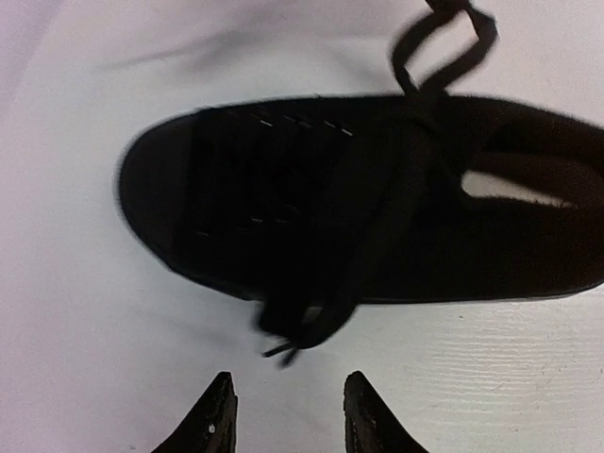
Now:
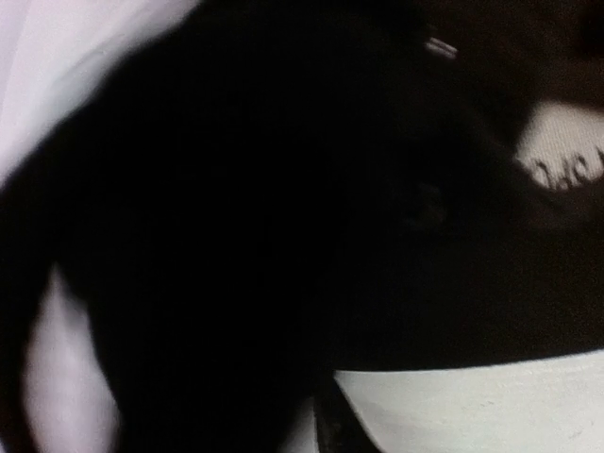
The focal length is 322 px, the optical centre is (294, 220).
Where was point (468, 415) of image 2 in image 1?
[421, 363]
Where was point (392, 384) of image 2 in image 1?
[371, 335]
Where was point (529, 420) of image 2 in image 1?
[463, 371]
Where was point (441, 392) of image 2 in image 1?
[404, 343]
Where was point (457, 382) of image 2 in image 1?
[415, 337]
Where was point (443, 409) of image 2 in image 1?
[404, 356]
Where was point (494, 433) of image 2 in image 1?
[439, 379]
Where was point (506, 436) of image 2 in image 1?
[447, 382]
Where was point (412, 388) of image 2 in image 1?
[385, 339]
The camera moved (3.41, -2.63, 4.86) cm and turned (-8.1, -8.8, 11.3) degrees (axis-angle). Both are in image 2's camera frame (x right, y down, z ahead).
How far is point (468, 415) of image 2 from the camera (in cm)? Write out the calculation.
Match in image 1: (421, 363)
Lens distortion: too large to triangulate
Depth ≈ 7.4 cm
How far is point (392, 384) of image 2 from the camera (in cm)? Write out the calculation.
Match in image 1: (371, 335)
Lens distortion: too large to triangulate
Depth ≈ 8.5 cm
